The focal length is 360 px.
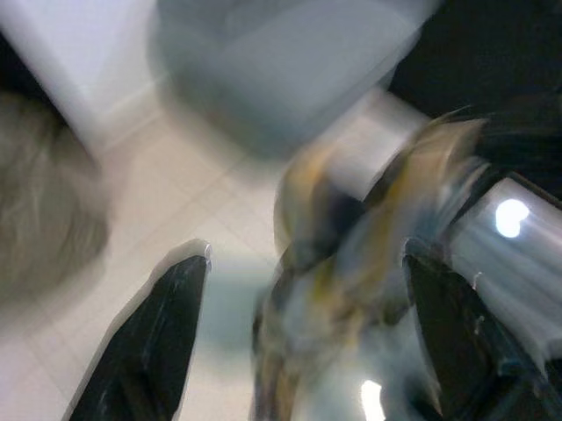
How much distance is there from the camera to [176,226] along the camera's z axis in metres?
0.987

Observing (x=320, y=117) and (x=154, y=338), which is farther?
(x=320, y=117)

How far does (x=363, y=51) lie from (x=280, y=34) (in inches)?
8.10

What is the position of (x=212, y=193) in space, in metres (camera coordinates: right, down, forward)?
(-0.207, -0.043, 1.042)

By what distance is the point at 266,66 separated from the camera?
0.813 m

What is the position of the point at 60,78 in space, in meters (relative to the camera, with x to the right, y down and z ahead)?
(-0.538, -0.314, 0.854)

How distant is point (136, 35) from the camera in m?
0.929

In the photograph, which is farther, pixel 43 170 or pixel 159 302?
pixel 43 170

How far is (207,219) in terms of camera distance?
39.34 inches

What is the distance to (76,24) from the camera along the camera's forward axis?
81.5 centimetres

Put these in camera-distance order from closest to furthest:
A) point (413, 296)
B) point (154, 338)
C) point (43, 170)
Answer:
point (154, 338), point (413, 296), point (43, 170)

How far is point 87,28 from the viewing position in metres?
0.834

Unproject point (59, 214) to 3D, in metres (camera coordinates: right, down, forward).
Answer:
(-0.497, 0.015, 0.786)

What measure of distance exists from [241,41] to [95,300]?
0.739 meters

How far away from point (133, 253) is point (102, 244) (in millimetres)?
87

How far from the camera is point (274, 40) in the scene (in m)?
0.845

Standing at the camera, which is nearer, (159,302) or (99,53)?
(159,302)

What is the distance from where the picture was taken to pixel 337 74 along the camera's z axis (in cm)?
81.8

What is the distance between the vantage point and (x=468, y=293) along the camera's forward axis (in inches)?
3.32

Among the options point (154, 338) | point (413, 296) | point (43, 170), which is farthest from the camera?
point (43, 170)

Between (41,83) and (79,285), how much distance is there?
1.614 ft

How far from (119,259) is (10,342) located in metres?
0.312
